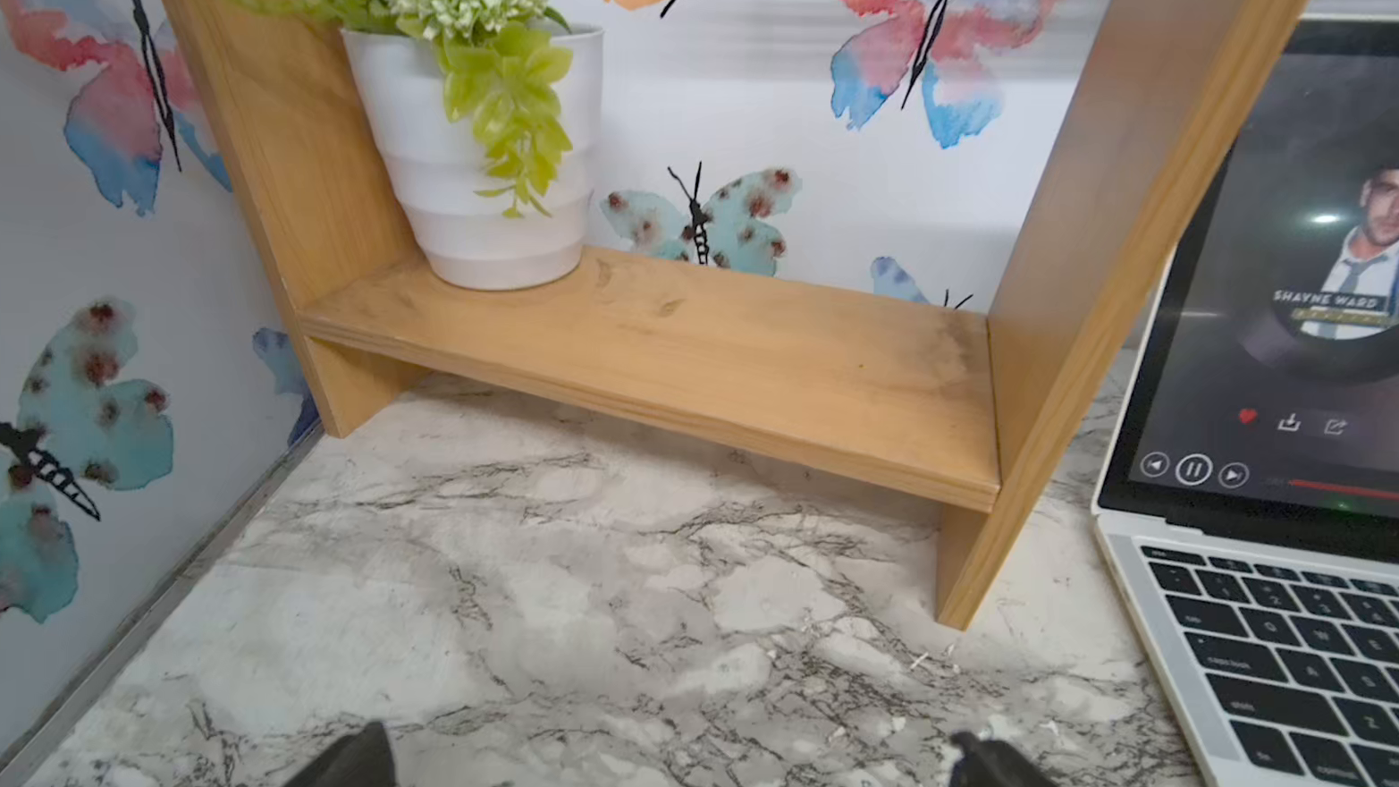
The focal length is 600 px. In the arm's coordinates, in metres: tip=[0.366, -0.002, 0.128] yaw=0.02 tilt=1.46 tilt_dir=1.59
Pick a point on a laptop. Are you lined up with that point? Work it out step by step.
Laptop: pixel (1305, 501)
Where the gripper would land if lowered vertically: below the picture
Offset right in the picture ~ 0.288 m
Offset up in the picture ~ 0.154 m
Picture right, in the arm's axes = (cos(yaw), sin(yaw)) = (cos(0.02), sin(0.02)) = (1.000, 0.020)
Picture up, in the arm's axes = (-sin(yaw), cos(yaw)) = (-0.020, 1.000)
Move = offset right * picture right + offset up * picture up = 0.288 * (1.000, 0.020) + 0.154 * (-0.020, 1.000) = (0.285, 0.160) m
Goal = tip + move = (0.366, -0.002) + (0.285, 0.160) = (0.651, 0.158) m
Length of the move = sqrt(0.285**2 + 0.160**2) = 0.327 m
Lined up (within 0.02 m)? 0.327 >= 0.02, so no
